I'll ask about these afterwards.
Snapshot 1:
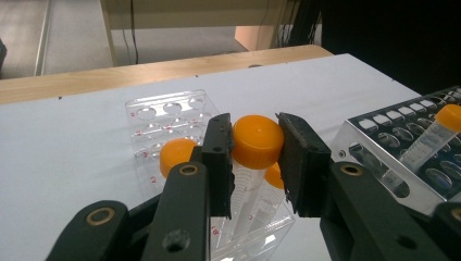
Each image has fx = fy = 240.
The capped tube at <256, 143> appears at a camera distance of 3.6 in.
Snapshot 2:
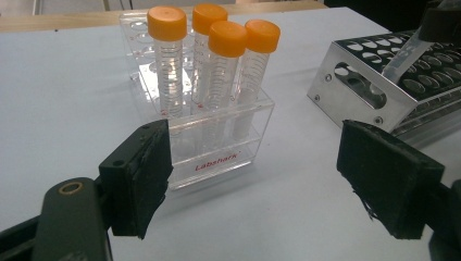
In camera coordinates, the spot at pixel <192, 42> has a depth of 8.2 in.
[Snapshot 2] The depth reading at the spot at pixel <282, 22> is 17.5 in.
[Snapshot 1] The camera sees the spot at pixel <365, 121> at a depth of 9.4 in.
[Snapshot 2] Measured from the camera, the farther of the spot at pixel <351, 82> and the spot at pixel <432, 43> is the spot at pixel <351, 82>.
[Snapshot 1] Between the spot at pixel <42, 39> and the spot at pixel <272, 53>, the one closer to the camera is the spot at pixel <272, 53>.
